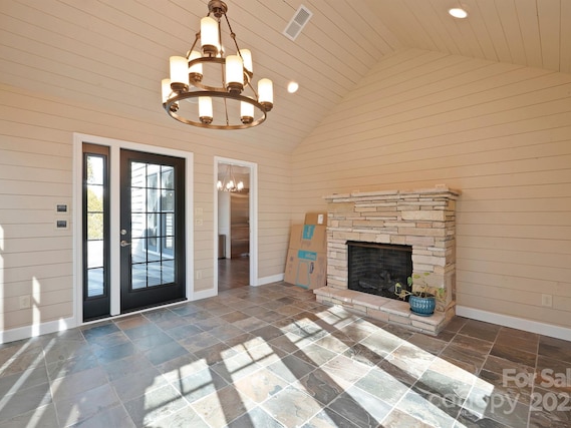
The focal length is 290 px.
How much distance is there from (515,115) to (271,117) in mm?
3143

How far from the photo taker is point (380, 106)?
4358 mm

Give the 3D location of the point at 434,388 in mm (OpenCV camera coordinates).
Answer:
(1109, 1303, 2144)

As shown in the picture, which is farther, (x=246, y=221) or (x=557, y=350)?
(x=246, y=221)

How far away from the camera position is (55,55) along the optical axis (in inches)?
110

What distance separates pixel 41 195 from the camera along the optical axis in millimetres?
3066

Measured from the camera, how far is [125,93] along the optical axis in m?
3.39

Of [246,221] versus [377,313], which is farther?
[246,221]

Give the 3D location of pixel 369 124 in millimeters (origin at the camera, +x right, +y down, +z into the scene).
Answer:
(1320, -1398, 4494)

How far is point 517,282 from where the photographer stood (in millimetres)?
3250

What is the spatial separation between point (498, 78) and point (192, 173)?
4.09 m

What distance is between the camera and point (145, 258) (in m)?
3.94

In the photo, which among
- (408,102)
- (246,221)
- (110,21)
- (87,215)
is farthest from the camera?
(246,221)

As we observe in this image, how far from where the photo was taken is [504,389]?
2.14m

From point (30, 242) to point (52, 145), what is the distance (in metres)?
1.05

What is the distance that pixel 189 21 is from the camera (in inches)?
114

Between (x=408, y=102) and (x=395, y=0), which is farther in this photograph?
(x=408, y=102)

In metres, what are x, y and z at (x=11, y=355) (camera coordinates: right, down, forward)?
(-2.52, 1.30, 2.64)

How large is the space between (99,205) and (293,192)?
332cm

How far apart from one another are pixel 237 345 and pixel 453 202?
3007mm

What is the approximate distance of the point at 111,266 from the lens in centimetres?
359

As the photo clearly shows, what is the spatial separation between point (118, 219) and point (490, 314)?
4.69 m

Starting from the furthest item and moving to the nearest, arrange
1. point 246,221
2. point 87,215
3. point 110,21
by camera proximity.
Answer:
point 246,221 > point 87,215 > point 110,21
